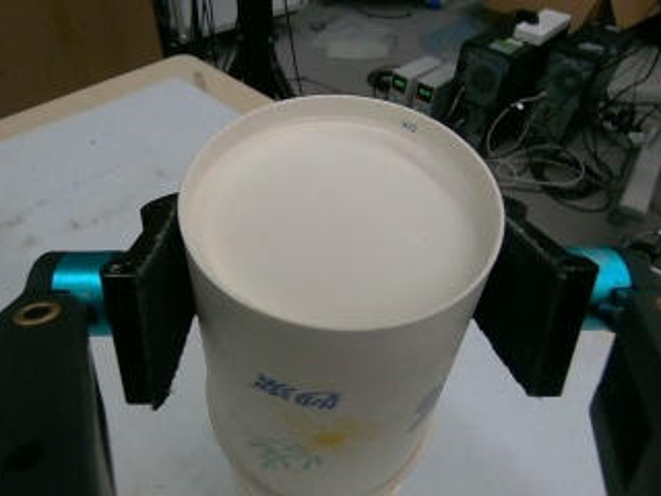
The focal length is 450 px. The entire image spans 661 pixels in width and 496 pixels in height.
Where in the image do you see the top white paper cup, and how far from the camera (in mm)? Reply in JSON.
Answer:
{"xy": [337, 300], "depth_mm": 78}

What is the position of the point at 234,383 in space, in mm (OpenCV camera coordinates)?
(-20, 28, 92)

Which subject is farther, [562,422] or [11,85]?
[11,85]

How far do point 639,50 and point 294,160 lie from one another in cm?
271.9

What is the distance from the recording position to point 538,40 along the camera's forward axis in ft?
4.549

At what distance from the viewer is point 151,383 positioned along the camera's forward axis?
80 millimetres

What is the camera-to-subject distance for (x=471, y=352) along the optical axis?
322mm

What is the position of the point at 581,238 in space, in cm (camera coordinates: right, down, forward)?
(72.8, -2.7, 136.8)

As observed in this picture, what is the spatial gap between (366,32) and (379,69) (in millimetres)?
432

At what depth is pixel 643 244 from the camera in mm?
1215

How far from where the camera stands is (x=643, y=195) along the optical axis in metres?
1.393

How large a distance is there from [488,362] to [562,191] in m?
1.369

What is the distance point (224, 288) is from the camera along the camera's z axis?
0.246 feet

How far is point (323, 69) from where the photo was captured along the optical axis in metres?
2.094

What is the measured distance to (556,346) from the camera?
8.4cm

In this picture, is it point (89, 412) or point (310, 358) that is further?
point (310, 358)

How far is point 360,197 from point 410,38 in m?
2.543

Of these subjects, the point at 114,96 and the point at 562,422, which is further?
the point at 114,96
